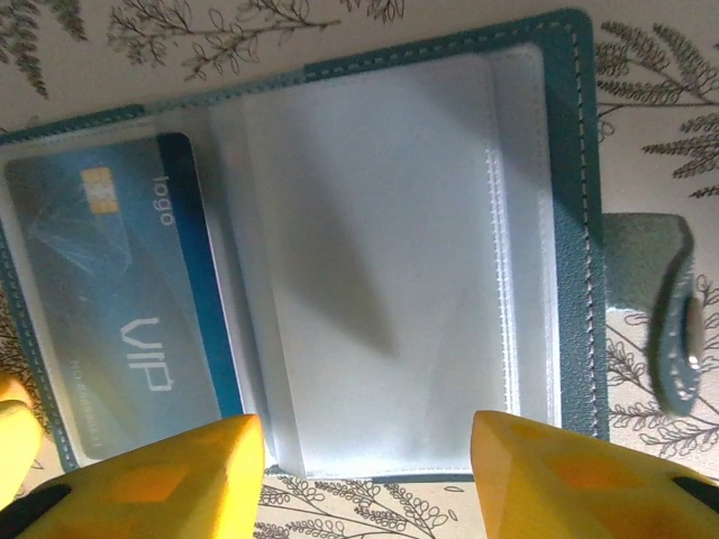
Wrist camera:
how far away is the spot at (303, 484) from the camera in this shot
Round it. Reply in plain English.
Maybe 0.12 m.

At what distance from the camera does the spot at (509, 410) appear? Round it. Reply in plain English.
0.10 m.

quick q: the spot at (108, 387) under 0.3 m from the cam? Reply YES or NO.
YES

Please tell me the depth of the spot at (36, 399) as seen from the camera. Round it. Reply in plain English.
Somewhere near 0.14 m.

Find the real distance, not the image one, between the spot at (36, 399) and the spot at (369, 504). Round it. Reply in plain English.
Around 0.11 m, point to point.

